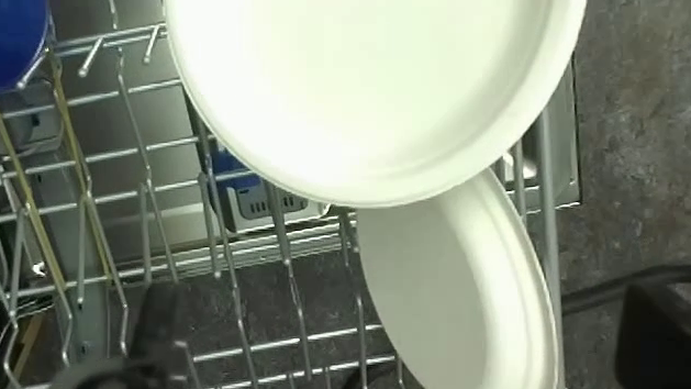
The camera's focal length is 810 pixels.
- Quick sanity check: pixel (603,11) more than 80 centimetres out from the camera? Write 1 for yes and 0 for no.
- 1
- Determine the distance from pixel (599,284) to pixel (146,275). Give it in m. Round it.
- approx. 0.90 metres
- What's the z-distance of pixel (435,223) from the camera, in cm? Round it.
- approx. 36 centimetres
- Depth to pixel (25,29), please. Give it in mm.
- approx. 341 millimetres
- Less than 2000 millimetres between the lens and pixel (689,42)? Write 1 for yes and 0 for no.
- 1
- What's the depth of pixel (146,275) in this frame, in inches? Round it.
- approx. 18 inches
